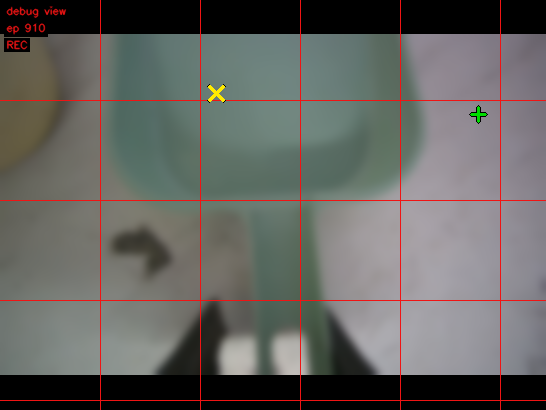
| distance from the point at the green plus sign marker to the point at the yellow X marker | 6 in |
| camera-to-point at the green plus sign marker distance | 5 in |
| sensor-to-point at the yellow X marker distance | 4 in |
